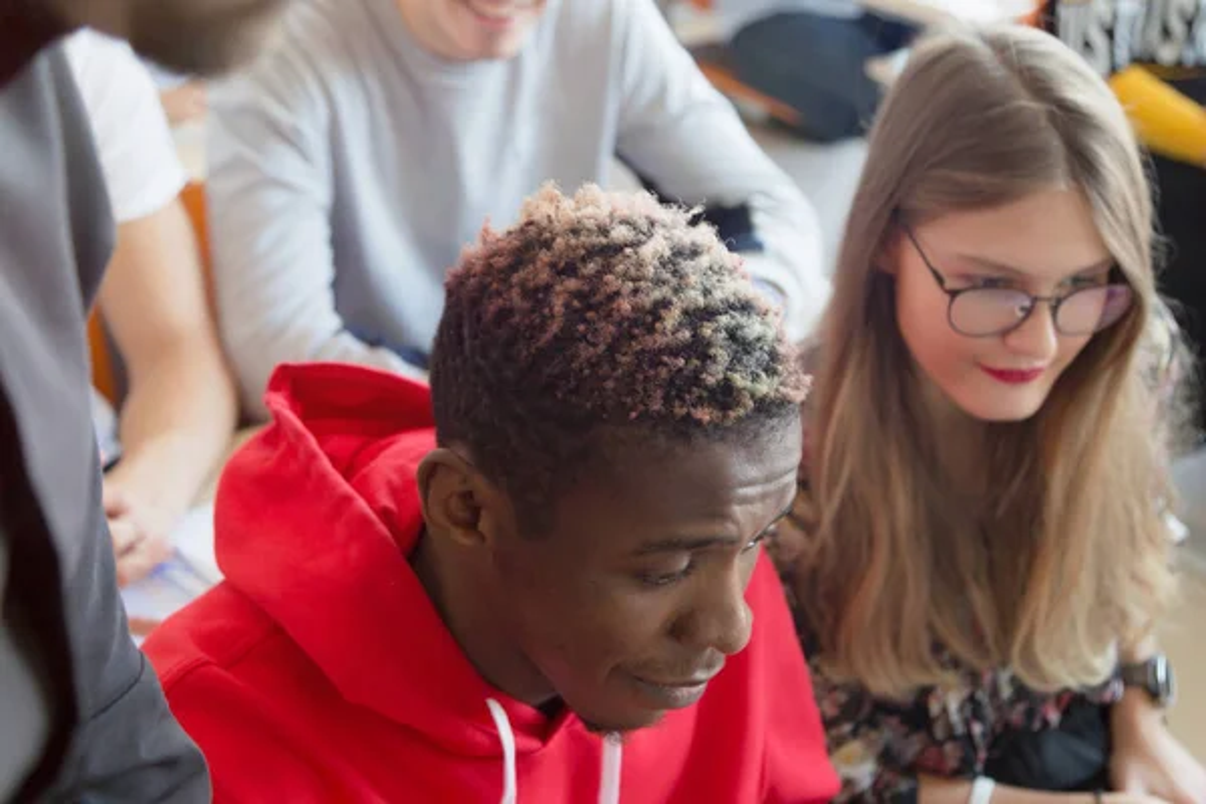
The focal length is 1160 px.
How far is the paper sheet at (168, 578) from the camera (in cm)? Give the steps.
Endpoints: (211, 502), (139, 645)
Real span ≈ 15.3 cm
Span in pixels = sqrt((211 - 139)^2 + (645 - 502)^2) = 160 px
Distance from the camera = focal length * real span / span in pixels = 1160 * 15.3 / 160 = 110.9 cm
